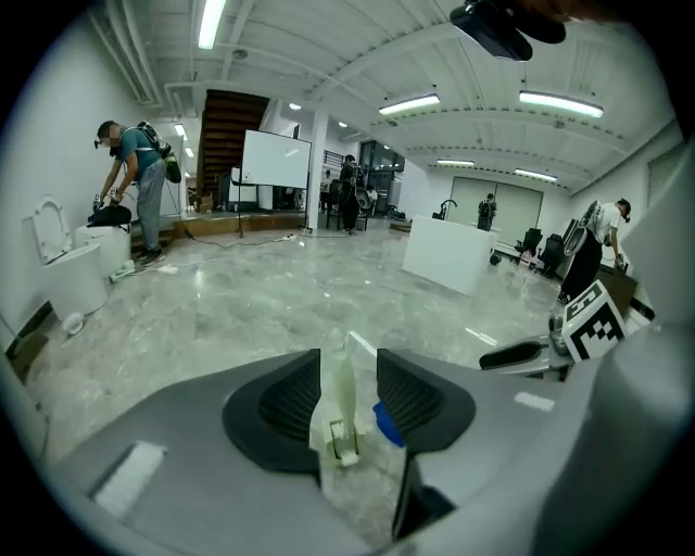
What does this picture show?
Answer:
A wide-angle view from a gripper holding a pale plastic object in a large white room with a shiny marble-look floor, where several people are working.
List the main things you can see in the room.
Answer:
People, toilet, whiteboard, white partition, chairs, stairs, ceiling lights
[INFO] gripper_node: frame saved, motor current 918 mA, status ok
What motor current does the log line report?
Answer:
The log line reports a motor current of 918 mA.
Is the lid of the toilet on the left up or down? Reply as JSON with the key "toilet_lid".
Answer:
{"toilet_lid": "up"}
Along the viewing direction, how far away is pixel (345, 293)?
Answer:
Approximately 1.07 metres.
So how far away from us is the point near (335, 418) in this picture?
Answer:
0.38 metres or so.
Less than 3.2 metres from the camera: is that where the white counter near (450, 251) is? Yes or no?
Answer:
Yes.
